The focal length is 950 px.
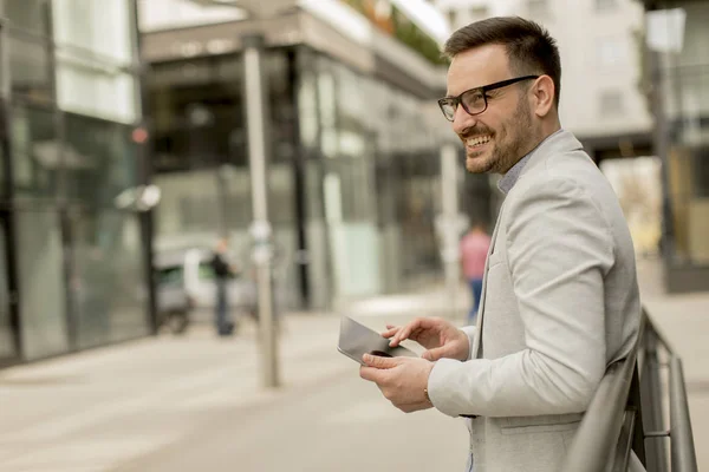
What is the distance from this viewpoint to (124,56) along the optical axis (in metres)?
17.6

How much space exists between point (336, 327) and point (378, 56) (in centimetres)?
1203

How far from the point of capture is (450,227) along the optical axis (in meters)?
18.4

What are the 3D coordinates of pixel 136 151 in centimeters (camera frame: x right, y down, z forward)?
(-415, -161, 1805)

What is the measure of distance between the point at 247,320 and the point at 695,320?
33.5 ft

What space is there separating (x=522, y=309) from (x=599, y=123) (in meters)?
49.4

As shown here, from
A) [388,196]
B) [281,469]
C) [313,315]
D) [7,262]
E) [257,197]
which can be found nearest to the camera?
[281,469]

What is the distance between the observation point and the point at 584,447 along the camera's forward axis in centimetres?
139

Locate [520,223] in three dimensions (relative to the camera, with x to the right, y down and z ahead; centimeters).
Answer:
(29, -2, 165)

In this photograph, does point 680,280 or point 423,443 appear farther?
point 680,280

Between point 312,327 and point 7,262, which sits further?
point 312,327

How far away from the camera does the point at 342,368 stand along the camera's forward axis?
1186 centimetres

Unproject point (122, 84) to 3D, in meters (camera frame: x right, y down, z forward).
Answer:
(-4.31, -2.82, 17.59)

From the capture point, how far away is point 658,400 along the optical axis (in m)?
3.91

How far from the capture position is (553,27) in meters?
49.8

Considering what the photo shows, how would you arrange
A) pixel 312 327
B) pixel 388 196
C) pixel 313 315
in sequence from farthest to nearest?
pixel 388 196, pixel 313 315, pixel 312 327

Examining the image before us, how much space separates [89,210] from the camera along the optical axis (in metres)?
16.3

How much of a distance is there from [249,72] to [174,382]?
3.78 m

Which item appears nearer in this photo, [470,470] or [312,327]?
[470,470]

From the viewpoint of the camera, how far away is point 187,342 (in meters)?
16.8

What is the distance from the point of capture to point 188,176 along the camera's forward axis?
25688 millimetres

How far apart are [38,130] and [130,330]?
13.7ft

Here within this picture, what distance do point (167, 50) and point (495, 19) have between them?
947 inches
